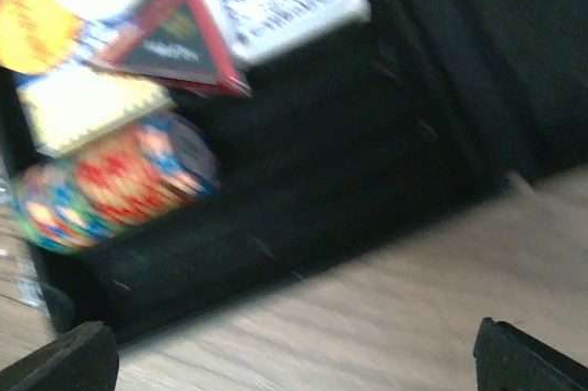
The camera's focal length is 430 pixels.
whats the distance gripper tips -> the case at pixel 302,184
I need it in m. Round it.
Around 0.11 metres

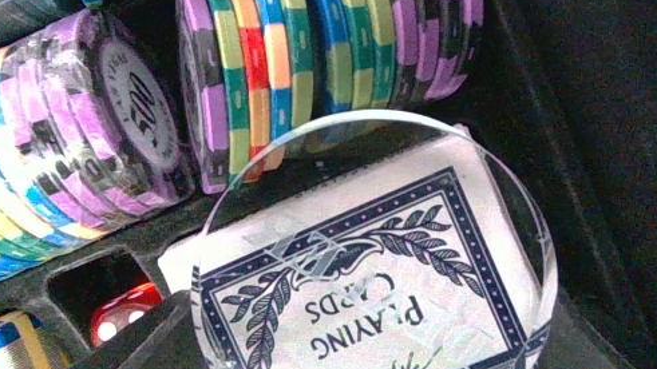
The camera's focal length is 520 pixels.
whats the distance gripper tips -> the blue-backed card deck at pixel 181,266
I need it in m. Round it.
Around 0.04 metres

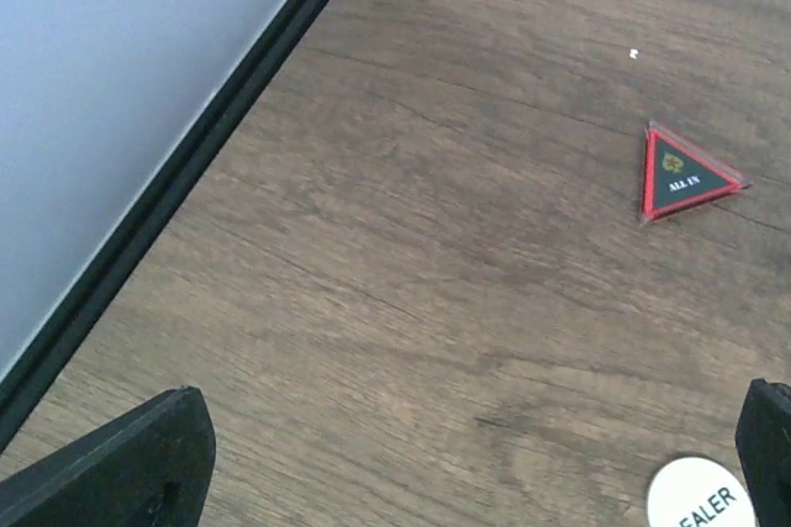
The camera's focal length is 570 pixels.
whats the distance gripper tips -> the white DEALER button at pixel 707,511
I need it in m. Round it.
Around 0.21 metres

